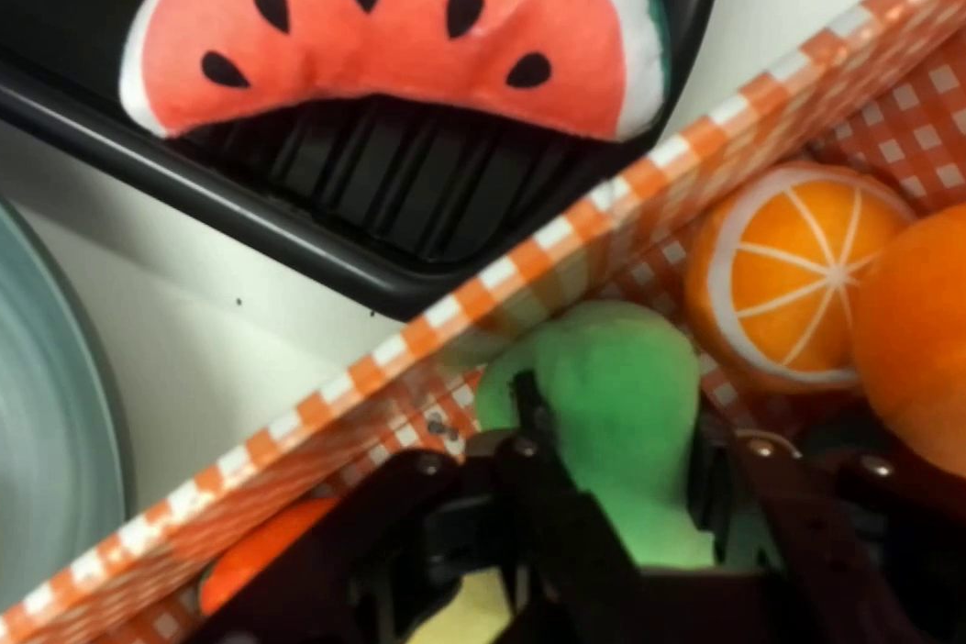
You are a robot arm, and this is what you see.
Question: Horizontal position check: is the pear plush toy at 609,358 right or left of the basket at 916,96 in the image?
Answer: left

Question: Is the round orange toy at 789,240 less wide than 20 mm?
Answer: no

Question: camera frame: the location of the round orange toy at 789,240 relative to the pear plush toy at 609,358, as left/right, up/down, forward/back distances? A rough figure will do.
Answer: right 41 mm; up 26 mm; forward 6 mm

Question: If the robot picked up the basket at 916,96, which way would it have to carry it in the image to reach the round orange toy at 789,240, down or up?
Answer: down

